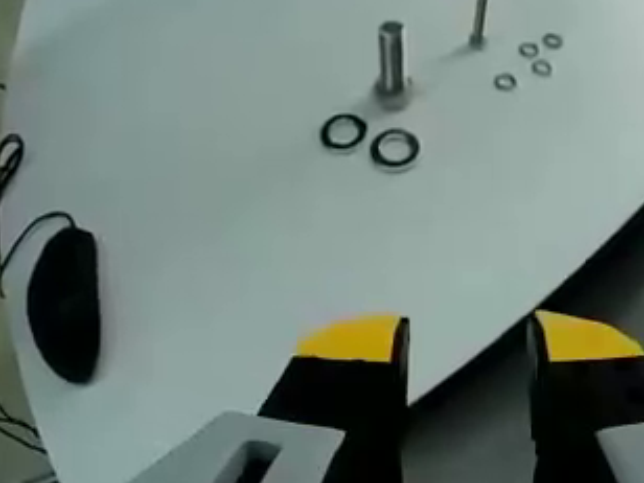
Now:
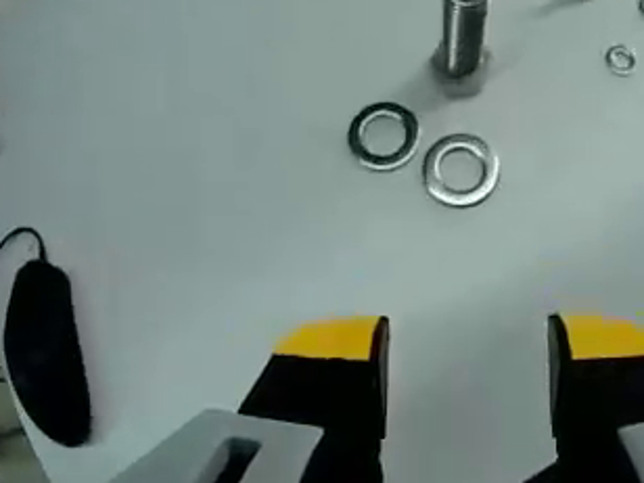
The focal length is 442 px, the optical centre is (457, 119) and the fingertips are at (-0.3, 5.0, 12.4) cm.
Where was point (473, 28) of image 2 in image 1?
[396, 50]
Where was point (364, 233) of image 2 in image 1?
[328, 192]
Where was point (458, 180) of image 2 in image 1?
[394, 156]
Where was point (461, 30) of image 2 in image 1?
[390, 55]
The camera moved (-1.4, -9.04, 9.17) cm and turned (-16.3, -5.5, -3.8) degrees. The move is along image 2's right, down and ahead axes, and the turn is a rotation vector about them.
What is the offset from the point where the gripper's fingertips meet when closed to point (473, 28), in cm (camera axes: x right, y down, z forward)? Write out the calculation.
Match in image 1: (396, 50)
Lens distortion: small
Corrected for the turn = (396, 50) rotated by (16.3, 5.5, 3.8) degrees = (445, -90)
Disparity in y = -90 - 28 = -118 px
Pixels from centre = -90 - 119 = -209 px
Depth = (focal length × move down - pixels from centre × move ahead) / disparity = (442 × (-9.04) - (-209) × 9.17) / (-118) = (-3995.68 - (-1916.53)) / (-118) = -2079.15 / (-118) = 17.6 cm
Right of the camera = (x - centre x) × depth / focal length = (473 - 457) × 17.6 / 442 = 0.6 cm
Down from the camera = (y - centre y) × depth / focal length = (28 - 119) × 17.6 / 442 = -3.6 cm
From the fingertips = (right, down, depth) - fingertips = (0.6, -3.6, 17.6) - (-0.3, 5.0, 12.4) = (0.9, -8.6, 5.2) cm
Between the fingers? no
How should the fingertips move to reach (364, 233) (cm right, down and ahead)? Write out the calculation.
Match in image 1: (328, 192)
Lens distortion: small
Corrected for the turn = (328, 192) rotated by (16.3, 5.5, 3.8) degrees = (373, 58)
Disparity in y = 58 - 233 = -175 px
Pixels from centre = 58 - 119 = -61 px
Depth = (focal length × move down - pixels from centre × move ahead) / disparity = (442 × (-9.04) - (-61) × 9.17) / (-175) = (-3995.68 - (-559.37)) / (-175) = -3436.31 / (-175) = 19.6 cm
Right of the camera ≈ -4.3 cm
Down from the camera ≈ 5.3 cm
From the fingertips = (right, down, depth) - fingertips = (-4.3, 5.3, 19.6) - (-0.3, 5.0, 12.4) = (-4.0, 0.3, 7.2) cm
Between the fingers? no
